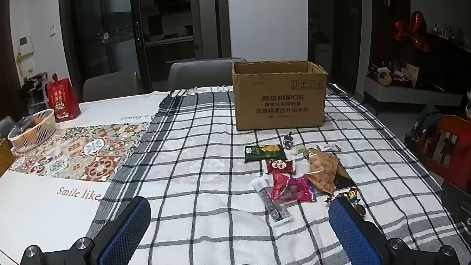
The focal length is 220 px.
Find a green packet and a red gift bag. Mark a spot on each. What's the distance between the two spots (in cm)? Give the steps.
Green packet: pixel (255, 152), depth: about 45.8 cm
Red gift bag: pixel (63, 101), depth: about 69.7 cm
Offset in the image plane: about 81.7 cm
Depth offset = 69.7 - 45.8 = 23.9 cm
Straight-line distance = sqrt(offset in the image plane^2 + depth offset^2) = sqrt(81.7^2 + 23.9^2) = 85.1 cm
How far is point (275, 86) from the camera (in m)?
0.50
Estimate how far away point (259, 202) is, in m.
0.35
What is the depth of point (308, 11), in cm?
136.7
